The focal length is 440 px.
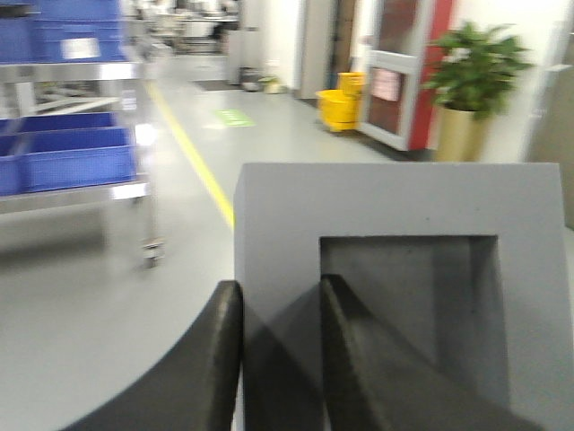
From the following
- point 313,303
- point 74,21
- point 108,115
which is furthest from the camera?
point 108,115

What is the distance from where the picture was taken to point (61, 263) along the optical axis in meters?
2.020

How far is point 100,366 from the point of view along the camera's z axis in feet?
4.775

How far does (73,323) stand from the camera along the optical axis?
1649mm

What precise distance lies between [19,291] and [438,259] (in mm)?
2048

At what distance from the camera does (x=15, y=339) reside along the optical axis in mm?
1560

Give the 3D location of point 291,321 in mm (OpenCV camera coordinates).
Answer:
(4, 31, 112)

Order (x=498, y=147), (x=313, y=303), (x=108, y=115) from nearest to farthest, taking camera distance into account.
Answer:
(x=313, y=303), (x=108, y=115), (x=498, y=147)

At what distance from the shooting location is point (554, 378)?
0.388ft

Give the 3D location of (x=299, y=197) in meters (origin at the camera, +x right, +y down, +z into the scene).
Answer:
(0.006, 0.000, 0.116)

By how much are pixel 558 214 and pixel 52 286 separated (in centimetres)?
203.5

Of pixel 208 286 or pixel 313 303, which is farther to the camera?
pixel 208 286

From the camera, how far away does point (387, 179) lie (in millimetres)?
119

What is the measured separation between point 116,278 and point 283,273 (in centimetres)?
195.6

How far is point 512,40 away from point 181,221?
84.71 inches

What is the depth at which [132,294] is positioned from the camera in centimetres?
181.2

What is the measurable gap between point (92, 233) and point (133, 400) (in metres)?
2.403

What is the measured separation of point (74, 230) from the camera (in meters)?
2.309

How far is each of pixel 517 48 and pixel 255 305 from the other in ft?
9.587

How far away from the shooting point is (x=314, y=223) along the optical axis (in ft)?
0.380

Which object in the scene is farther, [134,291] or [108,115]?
[108,115]

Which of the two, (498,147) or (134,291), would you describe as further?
(498,147)

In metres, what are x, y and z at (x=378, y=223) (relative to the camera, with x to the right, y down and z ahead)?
(0.027, 0.007, 0.118)
